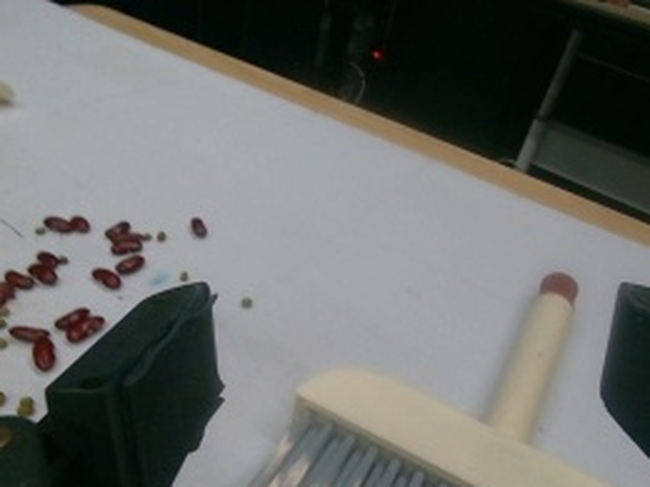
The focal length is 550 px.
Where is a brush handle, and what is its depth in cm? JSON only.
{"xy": [533, 355], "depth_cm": 28.3}
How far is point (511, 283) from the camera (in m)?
0.346
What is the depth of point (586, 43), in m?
1.478
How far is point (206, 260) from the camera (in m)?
0.300
